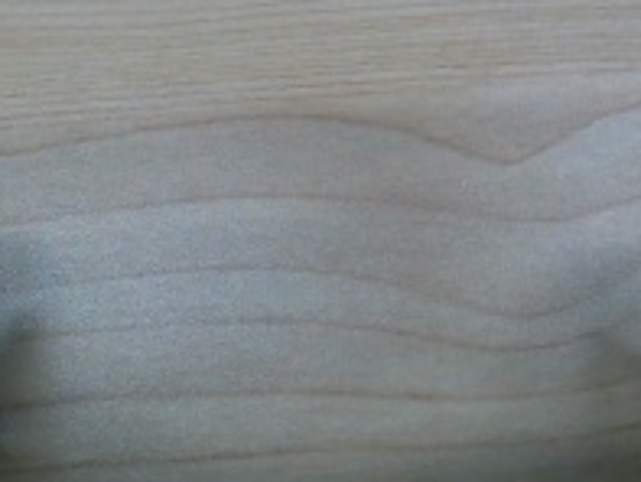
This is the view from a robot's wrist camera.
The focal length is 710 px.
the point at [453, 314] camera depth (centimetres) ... 11.0
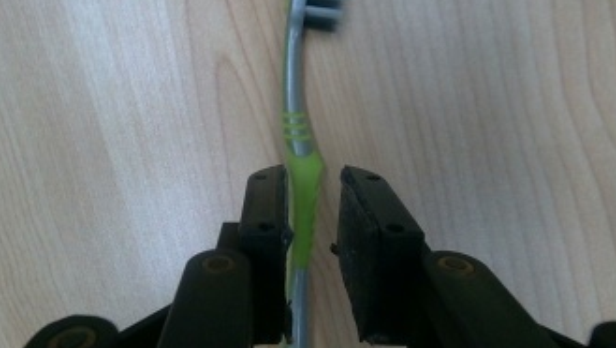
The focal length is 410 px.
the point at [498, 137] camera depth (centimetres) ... 14.5
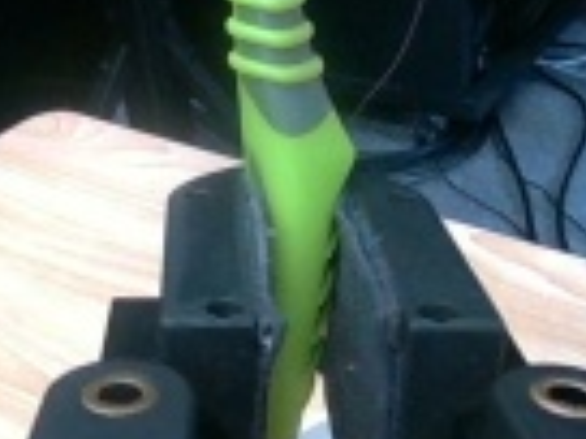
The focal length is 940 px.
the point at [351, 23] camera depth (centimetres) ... 165.7
